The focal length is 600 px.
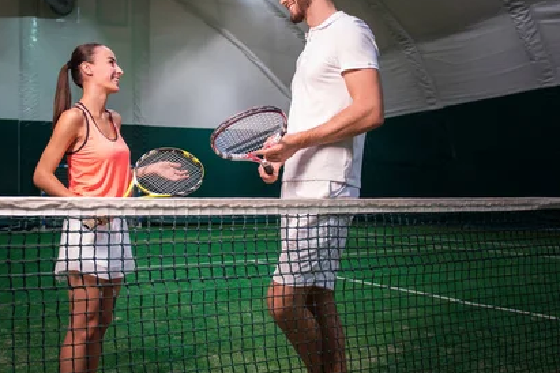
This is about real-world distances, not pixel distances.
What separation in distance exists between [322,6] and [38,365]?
9.28ft

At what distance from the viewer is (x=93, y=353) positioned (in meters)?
2.60

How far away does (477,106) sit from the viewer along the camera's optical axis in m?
12.6

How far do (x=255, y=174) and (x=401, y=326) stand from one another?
461 inches

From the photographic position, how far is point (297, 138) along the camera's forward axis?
93.3 inches

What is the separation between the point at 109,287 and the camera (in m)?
2.64

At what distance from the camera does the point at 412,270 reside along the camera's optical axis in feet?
25.6

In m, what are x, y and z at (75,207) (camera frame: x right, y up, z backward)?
(-0.70, -0.07, -2.03)

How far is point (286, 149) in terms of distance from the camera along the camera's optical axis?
2.38 m

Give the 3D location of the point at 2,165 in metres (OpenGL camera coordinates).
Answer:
(-6.05, 0.46, -12.71)

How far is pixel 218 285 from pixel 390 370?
11.1ft

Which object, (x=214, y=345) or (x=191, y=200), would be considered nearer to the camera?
(x=191, y=200)

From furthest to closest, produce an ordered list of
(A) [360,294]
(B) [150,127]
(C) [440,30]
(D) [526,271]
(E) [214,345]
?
1. (B) [150,127]
2. (C) [440,30]
3. (D) [526,271]
4. (A) [360,294]
5. (E) [214,345]

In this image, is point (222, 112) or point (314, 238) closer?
point (314, 238)

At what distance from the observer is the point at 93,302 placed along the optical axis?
8.28ft

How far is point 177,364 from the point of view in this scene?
3791mm

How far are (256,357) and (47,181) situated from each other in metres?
2.02

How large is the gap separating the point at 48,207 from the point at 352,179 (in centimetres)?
127

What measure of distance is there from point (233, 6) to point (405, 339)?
1146cm

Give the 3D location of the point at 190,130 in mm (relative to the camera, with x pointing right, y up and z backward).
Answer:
(-2257, 1418, -14843)

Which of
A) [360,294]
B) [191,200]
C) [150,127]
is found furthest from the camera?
[150,127]

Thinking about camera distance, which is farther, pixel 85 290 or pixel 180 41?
pixel 180 41

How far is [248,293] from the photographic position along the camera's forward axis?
605 cm
